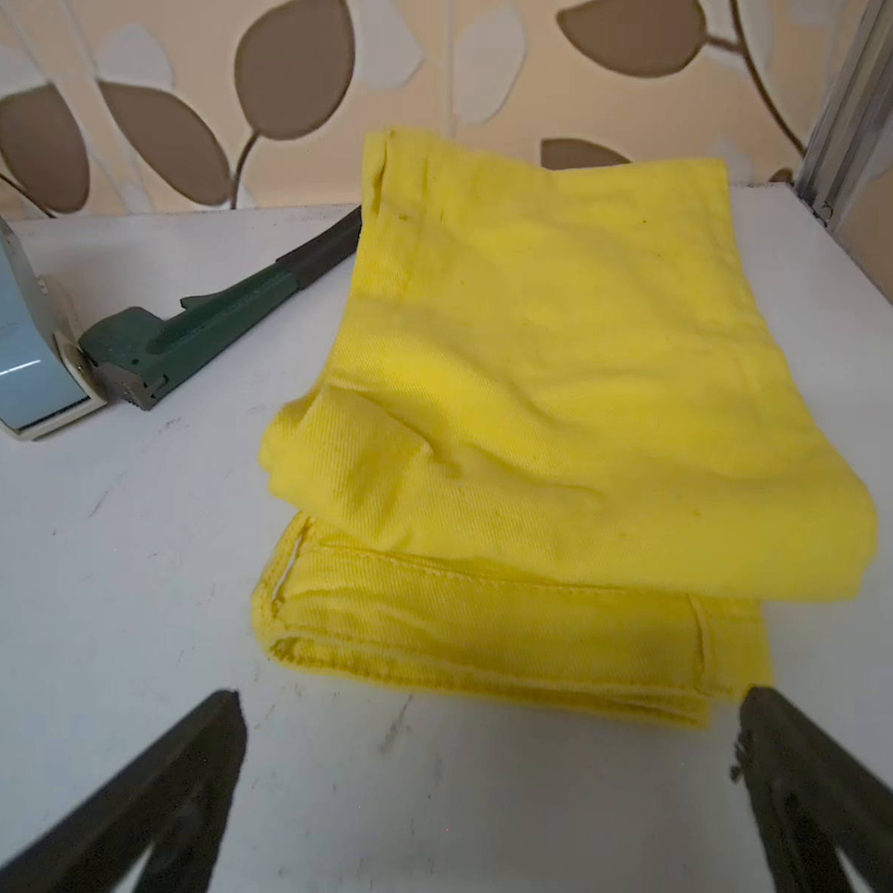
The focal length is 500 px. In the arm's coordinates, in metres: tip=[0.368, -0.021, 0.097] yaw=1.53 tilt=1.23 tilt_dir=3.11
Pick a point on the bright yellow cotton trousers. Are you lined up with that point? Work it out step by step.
Bright yellow cotton trousers: at (560, 472)
Spot straight below the gripper: (492, 812)
Offset right in the picture ~ 0.031 m
Offset up in the picture ~ 0.107 m
Picture right, in the arm's axes = (cos(yaw), sin(yaw)) = (cos(1.53), sin(1.53)) = (0.041, 0.999)
Picture up, in the arm's axes = (-sin(yaw), cos(yaw)) = (-0.999, 0.041)
Move = offset right * picture right + offset up * picture up = 0.031 * (0.041, 0.999) + 0.107 * (-0.999, 0.041) = (-0.106, 0.035) m
Goal = tip + move = (0.368, -0.021) + (-0.106, 0.035) = (0.262, 0.014) m
Length of the move = sqrt((-0.106)**2 + 0.035**2) = 0.112 m
Lined up (within 0.02 m)? 0.112 >= 0.02, so no
